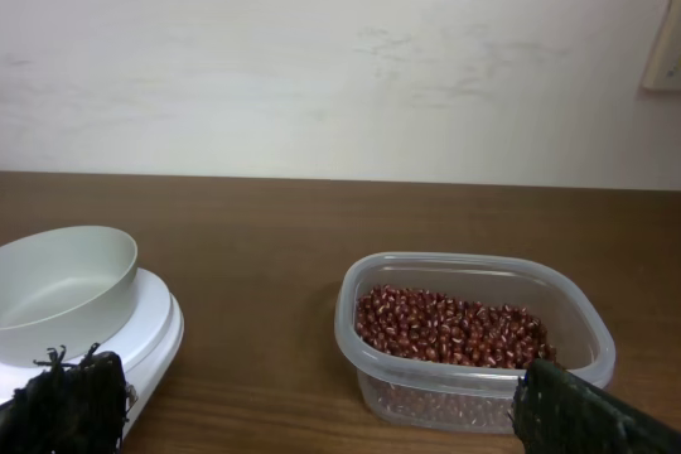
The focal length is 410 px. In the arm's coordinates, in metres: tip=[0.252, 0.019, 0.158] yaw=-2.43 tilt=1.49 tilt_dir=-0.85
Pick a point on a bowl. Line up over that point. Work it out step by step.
Bowl: at (37, 298)
Spot straight below the gripper: below the image
Offset right in the image ≈ -0.236 m
Offset up in the image ≈ 0.187 m
Image right, in the arm's axes = (cos(yaw), sin(yaw)) = (cos(-2.43), sin(-2.43)) = (-0.757, -0.653)
Image up, in the arm's axes = (-sin(yaw), cos(yaw)) = (0.653, -0.757)
Move = offset right * image right + offset up * image up = -0.236 * (-0.757, -0.653) + 0.187 * (0.653, -0.757) = (0.301, 0.013) m
New position = tip + move = (0.252, 0.019) + (0.301, 0.013) = (0.553, 0.032) m
Length of the move = sqrt(0.301^2 + 0.013^2) = 0.301 m
Lined up before the move (within 0.02 m)? 0.301 >= 0.02, so no
